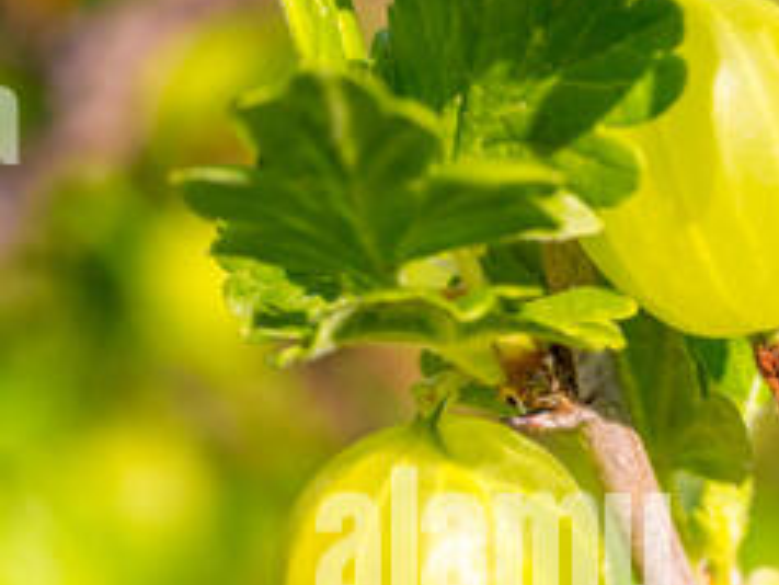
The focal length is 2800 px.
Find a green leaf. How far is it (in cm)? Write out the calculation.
Location: (356, 198)
Opposite edges: (195, 208), (557, 185)
Span in the image = √((557 − 195)² + (208 − 185)²) = 363 px
Real span ≈ 1.8 cm
Distance = focal length × real span ÷ span in the image = 2800 × 1.8 ÷ 363 = 13.9 cm
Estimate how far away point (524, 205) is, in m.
0.135
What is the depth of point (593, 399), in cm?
14.9
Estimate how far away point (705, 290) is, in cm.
14.4
